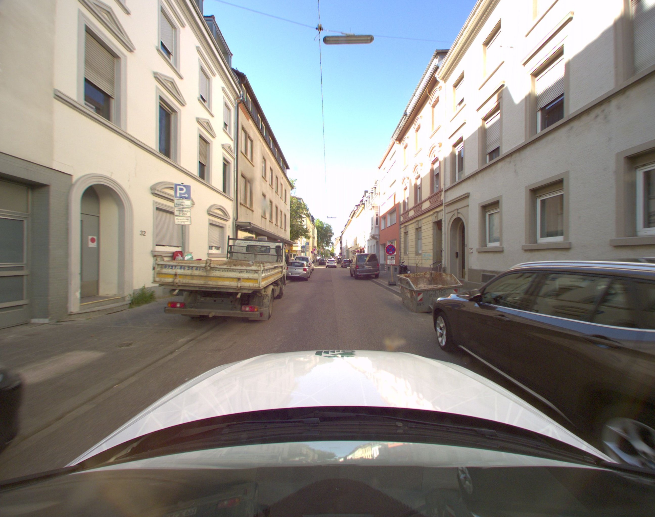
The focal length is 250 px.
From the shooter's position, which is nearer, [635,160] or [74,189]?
[635,160]

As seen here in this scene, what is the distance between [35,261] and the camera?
5245 millimetres

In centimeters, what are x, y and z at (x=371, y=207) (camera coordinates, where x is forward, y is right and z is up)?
(2971, 479, 594)

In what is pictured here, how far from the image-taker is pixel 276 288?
814 cm

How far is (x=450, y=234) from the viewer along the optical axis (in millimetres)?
12165

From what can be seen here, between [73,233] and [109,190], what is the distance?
175 cm

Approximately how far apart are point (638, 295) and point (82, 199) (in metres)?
9.38

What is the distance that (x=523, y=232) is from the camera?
24.9ft

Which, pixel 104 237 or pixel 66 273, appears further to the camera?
pixel 104 237

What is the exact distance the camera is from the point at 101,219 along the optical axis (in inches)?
280

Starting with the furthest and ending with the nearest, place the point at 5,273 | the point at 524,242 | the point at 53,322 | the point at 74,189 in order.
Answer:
the point at 524,242 → the point at 74,189 → the point at 53,322 → the point at 5,273

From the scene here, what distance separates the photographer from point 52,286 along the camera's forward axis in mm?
5314

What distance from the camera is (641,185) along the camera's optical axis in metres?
5.08

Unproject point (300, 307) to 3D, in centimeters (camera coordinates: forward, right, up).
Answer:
(791, -101, -160)

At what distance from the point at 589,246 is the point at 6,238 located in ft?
40.7

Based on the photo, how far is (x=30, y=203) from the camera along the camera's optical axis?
5180 millimetres

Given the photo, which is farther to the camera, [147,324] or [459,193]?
[459,193]

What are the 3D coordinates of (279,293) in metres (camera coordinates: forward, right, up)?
(9.43, -2.01, -1.39)

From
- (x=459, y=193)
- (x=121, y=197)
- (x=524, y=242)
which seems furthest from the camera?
(x=459, y=193)

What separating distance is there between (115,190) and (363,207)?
38297 mm

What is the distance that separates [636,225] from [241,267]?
8.05 m

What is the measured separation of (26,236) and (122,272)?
2237mm

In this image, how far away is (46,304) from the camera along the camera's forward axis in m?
5.32
